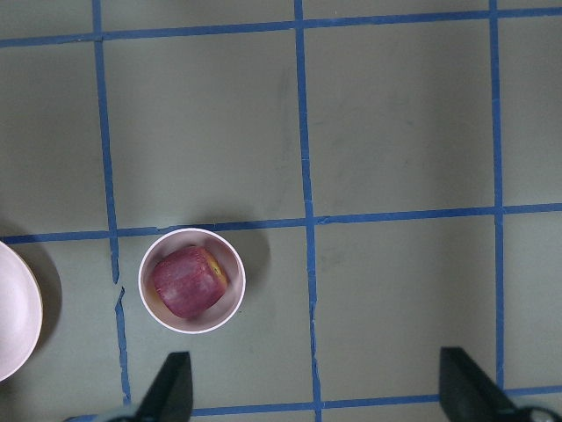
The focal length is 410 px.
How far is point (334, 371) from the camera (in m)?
0.518
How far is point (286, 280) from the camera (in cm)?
51.1
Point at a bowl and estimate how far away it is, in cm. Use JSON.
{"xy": [215, 316], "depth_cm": 47.5}
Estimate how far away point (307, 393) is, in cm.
52.0
